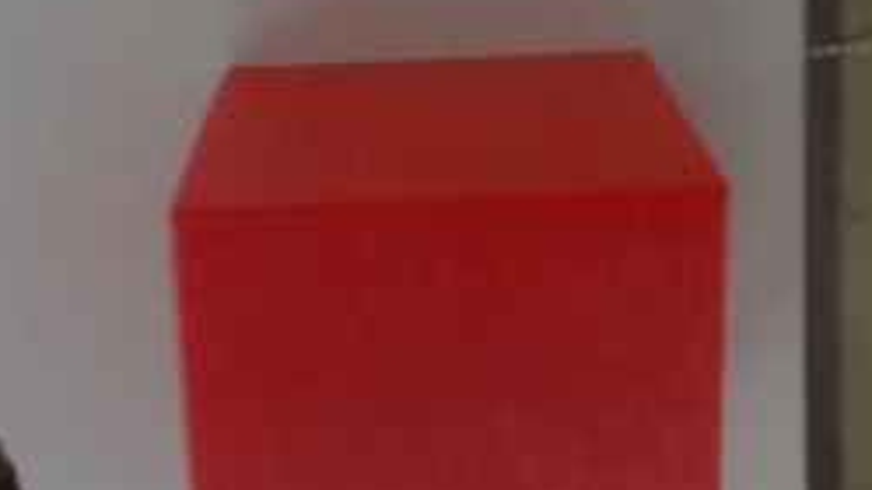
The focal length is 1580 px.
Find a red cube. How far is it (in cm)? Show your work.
Position in the image: (450, 362)
Edge pixels: (185, 382), (724, 356)
Size in pixels = √((724 - 185)² + (382 - 356)²) = 540 px
Physical size ≈ 4.9 cm
Depth = focal length · physical size / size in pixels = 1580 · 4.9 / 540 = 14.3 cm
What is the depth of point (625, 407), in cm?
14.6
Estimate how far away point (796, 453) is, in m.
0.200
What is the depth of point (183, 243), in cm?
13.9
